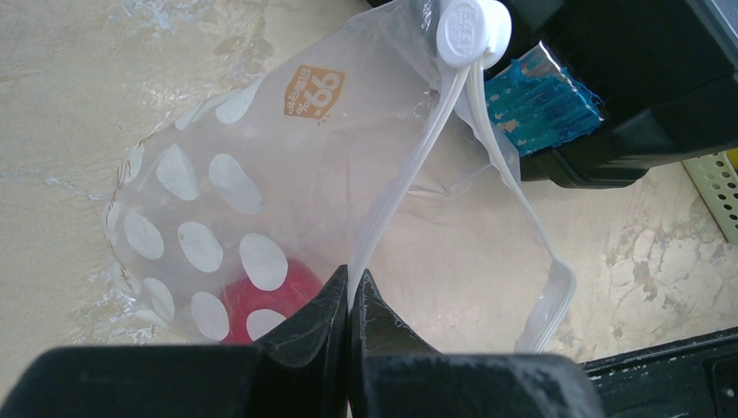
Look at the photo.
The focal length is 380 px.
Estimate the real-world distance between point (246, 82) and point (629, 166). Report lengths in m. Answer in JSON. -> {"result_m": 0.302}
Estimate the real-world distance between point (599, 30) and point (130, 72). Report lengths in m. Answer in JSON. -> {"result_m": 0.332}
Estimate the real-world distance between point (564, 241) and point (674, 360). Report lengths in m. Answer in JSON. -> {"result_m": 0.201}
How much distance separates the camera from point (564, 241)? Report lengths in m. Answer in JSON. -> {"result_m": 0.399}
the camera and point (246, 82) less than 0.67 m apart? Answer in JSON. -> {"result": true}
